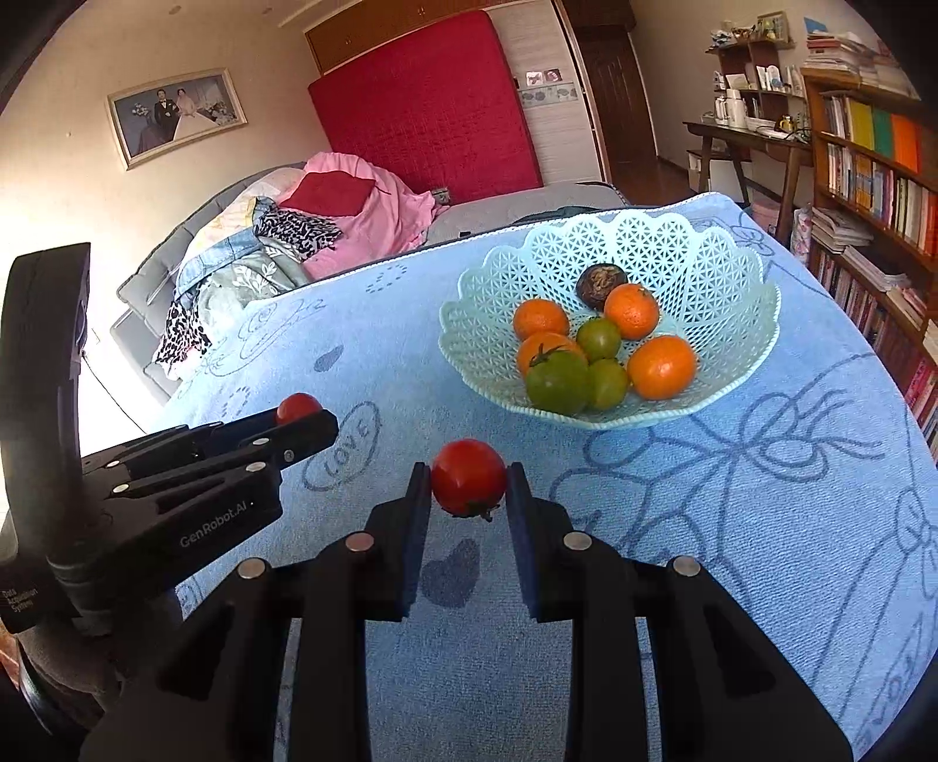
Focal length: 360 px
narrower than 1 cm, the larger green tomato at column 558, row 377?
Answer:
no
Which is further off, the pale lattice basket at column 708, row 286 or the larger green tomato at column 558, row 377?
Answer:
the pale lattice basket
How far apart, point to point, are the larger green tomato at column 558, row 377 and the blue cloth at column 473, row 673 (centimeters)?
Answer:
15 cm
